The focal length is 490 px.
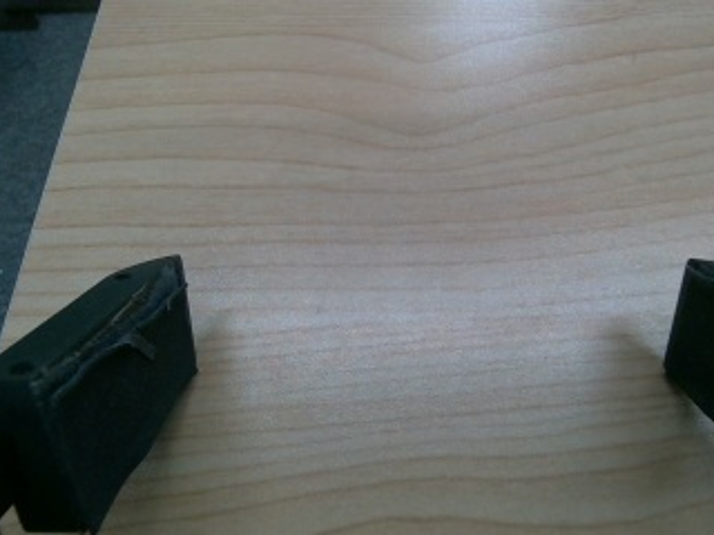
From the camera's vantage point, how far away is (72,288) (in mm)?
109

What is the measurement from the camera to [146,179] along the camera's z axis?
0.392 ft

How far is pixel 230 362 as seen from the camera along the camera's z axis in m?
0.100

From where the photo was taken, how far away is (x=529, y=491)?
0.285ft

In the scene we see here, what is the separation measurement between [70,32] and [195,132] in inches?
45.46

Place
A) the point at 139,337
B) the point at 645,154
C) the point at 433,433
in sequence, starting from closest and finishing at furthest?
the point at 139,337, the point at 433,433, the point at 645,154

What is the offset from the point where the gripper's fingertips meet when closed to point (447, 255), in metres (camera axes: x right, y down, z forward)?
(0.005, -0.005, -0.004)

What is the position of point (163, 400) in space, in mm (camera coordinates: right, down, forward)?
(-31, 21, 78)

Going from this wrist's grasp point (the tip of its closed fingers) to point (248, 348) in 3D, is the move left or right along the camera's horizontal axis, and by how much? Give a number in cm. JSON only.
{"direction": "left", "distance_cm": 3.7}

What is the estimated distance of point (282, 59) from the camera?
0.437 ft

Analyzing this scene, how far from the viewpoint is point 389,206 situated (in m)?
0.112

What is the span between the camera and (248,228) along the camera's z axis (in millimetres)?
112

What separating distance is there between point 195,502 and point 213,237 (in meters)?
0.055

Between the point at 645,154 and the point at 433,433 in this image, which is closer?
the point at 433,433

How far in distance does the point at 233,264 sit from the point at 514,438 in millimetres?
69

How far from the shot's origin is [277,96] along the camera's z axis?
128mm

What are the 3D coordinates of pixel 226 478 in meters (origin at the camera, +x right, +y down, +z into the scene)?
(-0.024, 0.039, 0.091)

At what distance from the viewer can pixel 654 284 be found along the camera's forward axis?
101 millimetres

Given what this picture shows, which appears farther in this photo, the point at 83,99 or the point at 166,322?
the point at 83,99

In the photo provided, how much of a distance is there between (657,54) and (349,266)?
103 millimetres

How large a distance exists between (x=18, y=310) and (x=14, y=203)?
0.929m

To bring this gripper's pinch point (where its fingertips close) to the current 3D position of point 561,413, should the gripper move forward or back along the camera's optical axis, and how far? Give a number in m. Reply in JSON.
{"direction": "back", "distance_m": 0.019}

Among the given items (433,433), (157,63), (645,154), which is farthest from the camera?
(157,63)

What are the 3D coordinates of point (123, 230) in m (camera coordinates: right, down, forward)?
(-0.054, -0.009, 0.114)

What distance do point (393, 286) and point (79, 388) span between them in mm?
62

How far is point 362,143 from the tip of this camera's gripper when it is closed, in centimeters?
3.7

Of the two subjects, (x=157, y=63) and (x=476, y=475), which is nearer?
(x=476, y=475)
